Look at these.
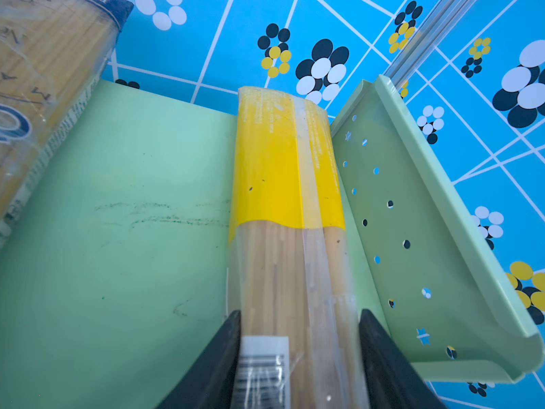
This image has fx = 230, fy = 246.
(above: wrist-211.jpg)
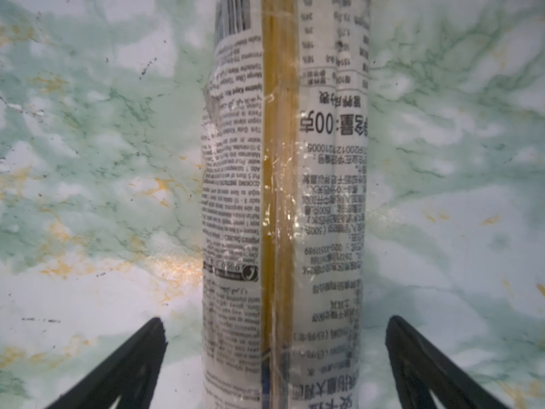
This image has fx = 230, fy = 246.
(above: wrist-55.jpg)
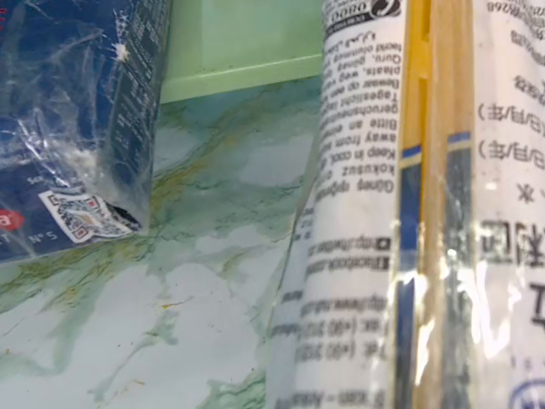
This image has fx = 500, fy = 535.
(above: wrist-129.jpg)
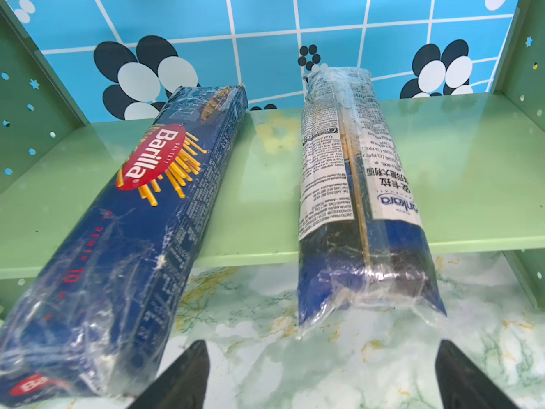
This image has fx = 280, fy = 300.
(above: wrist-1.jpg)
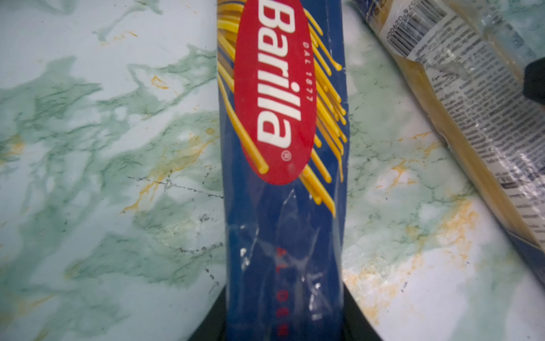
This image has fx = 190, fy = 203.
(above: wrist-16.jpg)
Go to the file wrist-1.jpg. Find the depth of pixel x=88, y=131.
0.355 m
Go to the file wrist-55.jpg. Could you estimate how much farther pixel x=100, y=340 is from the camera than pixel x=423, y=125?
0.022 m
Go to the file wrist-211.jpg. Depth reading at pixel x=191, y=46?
0.334 m
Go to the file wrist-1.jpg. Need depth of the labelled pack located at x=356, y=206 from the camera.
0.157 m
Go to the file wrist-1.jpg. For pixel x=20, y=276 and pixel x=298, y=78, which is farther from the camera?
pixel x=298, y=78
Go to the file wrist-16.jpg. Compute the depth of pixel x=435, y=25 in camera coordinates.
0.112 m
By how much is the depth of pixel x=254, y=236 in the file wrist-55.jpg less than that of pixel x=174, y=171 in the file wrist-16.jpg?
0.023 m
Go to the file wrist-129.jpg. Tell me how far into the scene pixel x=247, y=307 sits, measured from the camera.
0.302 m
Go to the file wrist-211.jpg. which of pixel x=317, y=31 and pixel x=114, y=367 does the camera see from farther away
pixel x=317, y=31
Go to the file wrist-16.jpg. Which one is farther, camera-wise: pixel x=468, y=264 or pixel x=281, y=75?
pixel x=468, y=264
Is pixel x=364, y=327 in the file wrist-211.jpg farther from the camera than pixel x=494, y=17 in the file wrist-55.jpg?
nope
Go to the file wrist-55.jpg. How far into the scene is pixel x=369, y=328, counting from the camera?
0.131 m
